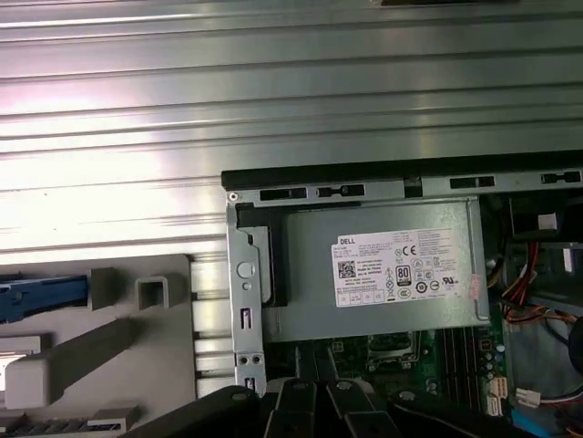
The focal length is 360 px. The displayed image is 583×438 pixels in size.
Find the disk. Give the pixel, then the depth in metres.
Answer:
[43,297], 0.268 metres

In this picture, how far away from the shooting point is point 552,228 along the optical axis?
0.224 m

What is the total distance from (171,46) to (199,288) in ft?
0.857

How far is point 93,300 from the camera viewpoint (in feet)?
1.071

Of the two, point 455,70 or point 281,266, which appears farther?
point 455,70

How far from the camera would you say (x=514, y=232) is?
0.224 meters

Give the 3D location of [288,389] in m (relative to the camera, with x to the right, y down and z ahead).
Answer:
(-0.001, 0.051, 0.111)

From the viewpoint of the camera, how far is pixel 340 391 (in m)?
0.110

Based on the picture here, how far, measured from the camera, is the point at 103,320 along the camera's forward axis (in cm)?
36.2

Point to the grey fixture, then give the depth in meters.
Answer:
[138,355], 0.362 meters

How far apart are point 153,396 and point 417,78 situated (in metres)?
0.433

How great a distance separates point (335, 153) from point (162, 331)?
256mm

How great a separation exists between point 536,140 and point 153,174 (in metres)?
0.414

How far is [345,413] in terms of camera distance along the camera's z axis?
95mm

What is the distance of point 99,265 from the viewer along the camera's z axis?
368mm

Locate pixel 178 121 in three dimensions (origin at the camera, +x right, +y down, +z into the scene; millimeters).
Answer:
(-121, -108, 382)

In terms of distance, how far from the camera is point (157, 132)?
0.380m

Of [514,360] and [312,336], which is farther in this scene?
[514,360]

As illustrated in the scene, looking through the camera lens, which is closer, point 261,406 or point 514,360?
point 261,406
